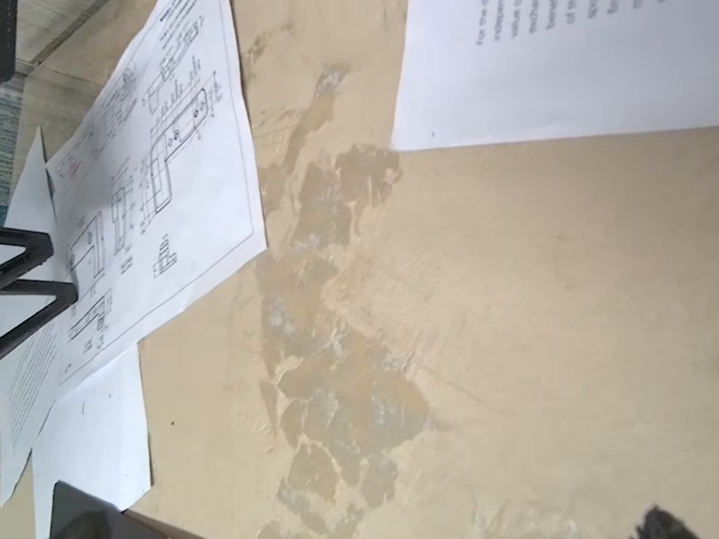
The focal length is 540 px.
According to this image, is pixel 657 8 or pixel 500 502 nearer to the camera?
pixel 657 8

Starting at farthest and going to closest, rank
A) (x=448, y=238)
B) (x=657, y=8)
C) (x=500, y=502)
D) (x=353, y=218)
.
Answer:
(x=353, y=218), (x=448, y=238), (x=500, y=502), (x=657, y=8)

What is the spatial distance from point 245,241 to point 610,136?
7.11 inches

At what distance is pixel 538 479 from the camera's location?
155 millimetres

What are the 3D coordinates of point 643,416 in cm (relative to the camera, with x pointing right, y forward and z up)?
(7.2, 13.6, -3.5)

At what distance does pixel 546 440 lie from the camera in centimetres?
15.4

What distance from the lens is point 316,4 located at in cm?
25.1

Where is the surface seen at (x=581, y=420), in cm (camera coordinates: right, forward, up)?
(6.1, 14.7, -3.9)

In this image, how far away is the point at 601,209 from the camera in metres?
0.148

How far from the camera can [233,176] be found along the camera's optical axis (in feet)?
0.946

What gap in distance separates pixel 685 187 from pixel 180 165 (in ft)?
0.925

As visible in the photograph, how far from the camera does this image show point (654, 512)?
0.302 feet

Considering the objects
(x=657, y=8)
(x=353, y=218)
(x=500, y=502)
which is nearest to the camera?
(x=657, y=8)

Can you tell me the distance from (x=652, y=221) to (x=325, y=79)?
15.3 cm

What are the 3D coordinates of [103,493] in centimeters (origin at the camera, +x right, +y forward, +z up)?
(-16.9, 36.7, -13.8)

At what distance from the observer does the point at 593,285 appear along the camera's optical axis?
0.148m

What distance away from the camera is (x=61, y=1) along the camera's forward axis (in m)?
0.536

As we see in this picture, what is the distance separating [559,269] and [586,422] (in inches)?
1.58

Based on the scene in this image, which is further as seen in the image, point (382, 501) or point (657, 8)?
point (382, 501)

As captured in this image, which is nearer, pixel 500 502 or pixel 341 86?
pixel 500 502

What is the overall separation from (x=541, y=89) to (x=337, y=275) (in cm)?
10.4

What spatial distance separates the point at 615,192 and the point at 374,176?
9.4 centimetres

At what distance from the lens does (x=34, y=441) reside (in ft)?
1.576
